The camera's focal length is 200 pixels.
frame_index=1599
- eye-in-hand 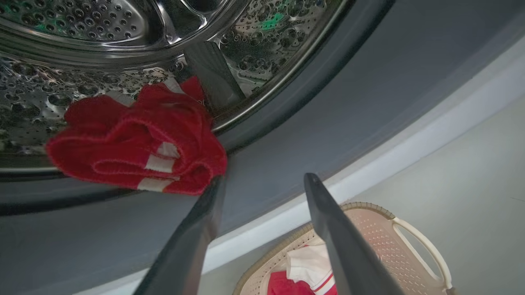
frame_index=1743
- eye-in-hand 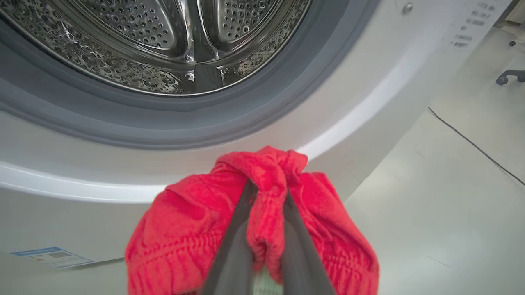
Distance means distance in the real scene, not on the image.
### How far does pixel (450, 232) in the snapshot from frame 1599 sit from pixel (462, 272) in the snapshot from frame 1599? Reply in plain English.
It's about 0.07 metres.

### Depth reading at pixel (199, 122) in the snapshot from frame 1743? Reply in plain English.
It's roughly 0.19 metres from the lens.

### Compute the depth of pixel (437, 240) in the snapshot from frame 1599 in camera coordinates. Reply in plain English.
It's 0.37 metres away.

